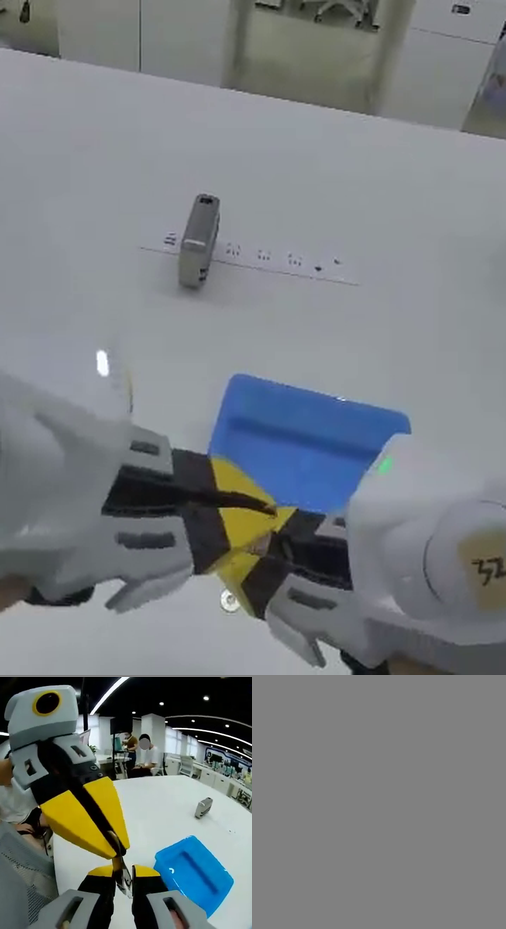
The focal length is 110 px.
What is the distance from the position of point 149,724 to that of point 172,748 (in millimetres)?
2248

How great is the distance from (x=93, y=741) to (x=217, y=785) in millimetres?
4213

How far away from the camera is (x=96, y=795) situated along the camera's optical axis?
69mm

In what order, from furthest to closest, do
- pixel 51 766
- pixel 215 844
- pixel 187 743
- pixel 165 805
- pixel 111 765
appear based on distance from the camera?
pixel 187 743, pixel 111 765, pixel 165 805, pixel 215 844, pixel 51 766

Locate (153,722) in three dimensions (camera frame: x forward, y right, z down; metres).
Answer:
(2.898, 0.901, -2.667)

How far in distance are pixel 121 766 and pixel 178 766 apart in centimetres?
162.1

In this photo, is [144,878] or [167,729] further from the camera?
[167,729]

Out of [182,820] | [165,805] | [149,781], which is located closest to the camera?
[182,820]

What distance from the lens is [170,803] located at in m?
0.471

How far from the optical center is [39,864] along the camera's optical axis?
16.2cm

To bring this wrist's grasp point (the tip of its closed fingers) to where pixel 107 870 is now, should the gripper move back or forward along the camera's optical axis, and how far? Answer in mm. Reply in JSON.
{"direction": "back", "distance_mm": 40}

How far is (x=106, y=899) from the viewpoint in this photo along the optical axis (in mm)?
46

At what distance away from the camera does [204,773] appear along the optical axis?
204.0cm

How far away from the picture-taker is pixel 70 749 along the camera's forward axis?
0.269 ft

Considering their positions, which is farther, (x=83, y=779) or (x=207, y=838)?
(x=207, y=838)

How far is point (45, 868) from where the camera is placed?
0.562ft

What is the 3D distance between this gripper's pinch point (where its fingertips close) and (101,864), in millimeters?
126

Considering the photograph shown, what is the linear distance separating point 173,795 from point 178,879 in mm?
452

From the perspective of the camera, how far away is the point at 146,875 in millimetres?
76

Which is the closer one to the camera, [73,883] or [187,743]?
[73,883]

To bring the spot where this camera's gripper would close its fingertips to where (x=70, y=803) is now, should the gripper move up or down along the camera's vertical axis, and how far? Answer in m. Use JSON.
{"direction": "up", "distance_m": 0.070}

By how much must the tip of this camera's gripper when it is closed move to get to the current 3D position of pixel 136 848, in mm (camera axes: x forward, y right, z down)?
(140, 26, 43)

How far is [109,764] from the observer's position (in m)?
2.246

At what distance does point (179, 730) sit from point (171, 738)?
81.4 cm

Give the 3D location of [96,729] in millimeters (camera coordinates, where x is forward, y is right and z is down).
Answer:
(3493, -1107, -2846)

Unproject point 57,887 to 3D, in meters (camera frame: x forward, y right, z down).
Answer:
(0.146, -0.142, 0.172)

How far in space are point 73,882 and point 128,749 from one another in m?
2.424
